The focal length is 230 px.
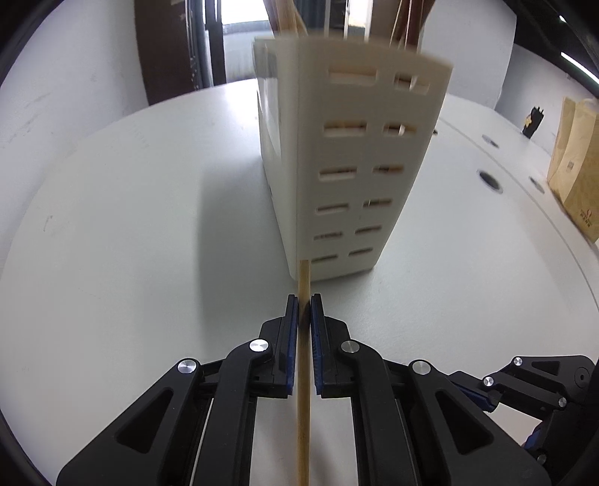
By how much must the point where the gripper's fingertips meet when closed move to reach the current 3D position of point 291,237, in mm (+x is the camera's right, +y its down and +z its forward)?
(-6, -40, 2)

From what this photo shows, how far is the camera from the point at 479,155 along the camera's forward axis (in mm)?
349

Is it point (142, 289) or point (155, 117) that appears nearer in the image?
point (142, 289)

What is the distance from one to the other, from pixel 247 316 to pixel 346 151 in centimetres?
12.6

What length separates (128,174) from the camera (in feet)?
0.86

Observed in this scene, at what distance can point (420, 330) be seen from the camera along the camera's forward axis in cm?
15.0

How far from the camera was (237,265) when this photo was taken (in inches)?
7.12

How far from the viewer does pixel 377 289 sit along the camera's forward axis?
0.563 feet

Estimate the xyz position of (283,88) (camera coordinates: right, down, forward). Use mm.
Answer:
(-8, -60, 72)

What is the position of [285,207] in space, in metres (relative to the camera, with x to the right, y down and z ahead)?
(-0.010, -0.022, 0.126)

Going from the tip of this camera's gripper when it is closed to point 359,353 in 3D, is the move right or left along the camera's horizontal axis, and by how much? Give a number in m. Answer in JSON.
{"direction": "right", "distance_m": 0.018}

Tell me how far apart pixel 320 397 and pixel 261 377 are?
0.274 ft

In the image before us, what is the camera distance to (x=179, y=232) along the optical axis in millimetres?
199

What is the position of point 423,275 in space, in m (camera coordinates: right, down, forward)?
(0.106, 0.025, 0.180)

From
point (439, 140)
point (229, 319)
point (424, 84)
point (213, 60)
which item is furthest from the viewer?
point (213, 60)

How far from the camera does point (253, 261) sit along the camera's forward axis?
0.604 ft

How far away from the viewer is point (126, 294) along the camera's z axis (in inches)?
6.13

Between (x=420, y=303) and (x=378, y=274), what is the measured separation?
0.04 metres

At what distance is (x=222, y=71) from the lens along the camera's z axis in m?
2.07

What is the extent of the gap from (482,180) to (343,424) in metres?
0.40

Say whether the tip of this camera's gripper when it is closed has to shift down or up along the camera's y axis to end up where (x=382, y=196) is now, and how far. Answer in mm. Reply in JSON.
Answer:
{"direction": "up", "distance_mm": 62}

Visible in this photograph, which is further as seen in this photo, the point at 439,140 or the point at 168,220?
the point at 439,140

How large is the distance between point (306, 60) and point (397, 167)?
66 mm

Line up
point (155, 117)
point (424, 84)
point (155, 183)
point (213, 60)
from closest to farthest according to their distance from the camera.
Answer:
point (424, 84) → point (155, 183) → point (155, 117) → point (213, 60)

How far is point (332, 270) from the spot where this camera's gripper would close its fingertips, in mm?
43

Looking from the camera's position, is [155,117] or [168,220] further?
[155,117]

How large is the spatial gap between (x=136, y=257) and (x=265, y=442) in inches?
7.57
